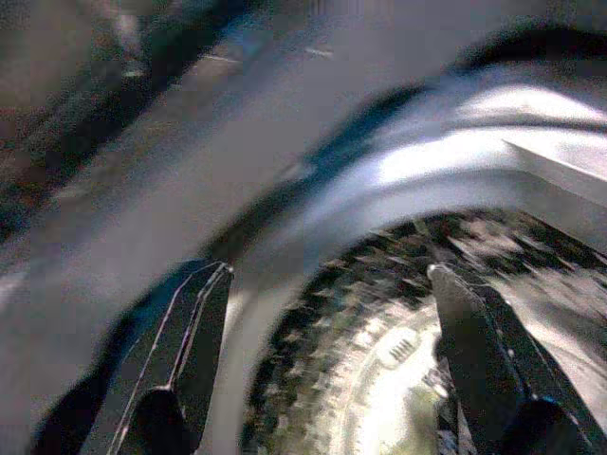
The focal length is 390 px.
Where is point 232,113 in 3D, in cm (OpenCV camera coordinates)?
(-4.1, -6.3, 21.4)

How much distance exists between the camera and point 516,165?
0.247 metres

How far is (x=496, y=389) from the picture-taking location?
75 millimetres

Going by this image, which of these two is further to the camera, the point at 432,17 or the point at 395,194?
the point at 395,194

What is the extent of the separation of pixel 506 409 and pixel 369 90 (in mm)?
191

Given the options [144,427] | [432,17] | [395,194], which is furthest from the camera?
[395,194]

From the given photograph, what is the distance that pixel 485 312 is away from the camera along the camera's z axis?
0.079m

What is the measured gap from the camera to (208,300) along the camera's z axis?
0.086 metres

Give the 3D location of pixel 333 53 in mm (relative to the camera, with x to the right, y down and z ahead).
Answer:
(14, -94, 208)

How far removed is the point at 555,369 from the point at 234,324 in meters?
0.271

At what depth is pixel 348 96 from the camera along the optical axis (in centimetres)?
22.3

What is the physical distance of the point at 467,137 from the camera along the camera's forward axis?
25.2 cm

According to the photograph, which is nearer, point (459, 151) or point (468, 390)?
point (468, 390)

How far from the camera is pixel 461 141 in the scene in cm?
25.5

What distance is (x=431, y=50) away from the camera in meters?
0.218

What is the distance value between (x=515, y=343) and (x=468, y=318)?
14 millimetres

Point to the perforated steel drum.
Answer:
(379, 313)

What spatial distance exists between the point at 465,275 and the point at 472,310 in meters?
0.017
